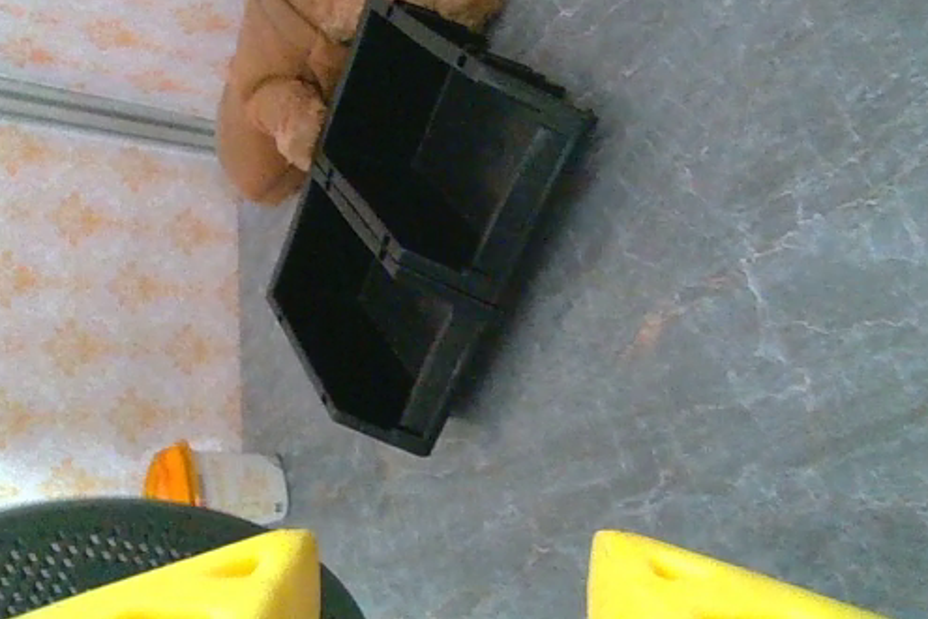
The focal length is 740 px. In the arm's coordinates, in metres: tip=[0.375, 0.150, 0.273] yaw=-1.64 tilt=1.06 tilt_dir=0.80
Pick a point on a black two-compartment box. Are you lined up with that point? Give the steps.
Black two-compartment box: at (419, 250)
Spot straight below the gripper: right of the image
Error right in the image ~ -0.271 m
Error up in the image ~ 0.107 m
Image right, in the arm's axes = (cos(yaw), sin(yaw)) = (cos(-1.64), sin(-1.64)) = (-0.069, -0.998)
Image up, in the arm's axes = (-sin(yaw), cos(yaw)) = (0.998, -0.069)
Move = error right * image right + error up * image up = -0.271 * (-0.069, -0.998) + 0.107 * (0.998, -0.069) = (0.125, 0.263) m
Target = tip + move = (0.375, 0.150) + (0.125, 0.263) = (0.500, 0.413) m
Length of the move = sqrt(0.125**2 + 0.263**2) = 0.291 m
Lined up (within 0.02 m)? 0.291 >= 0.02, so no
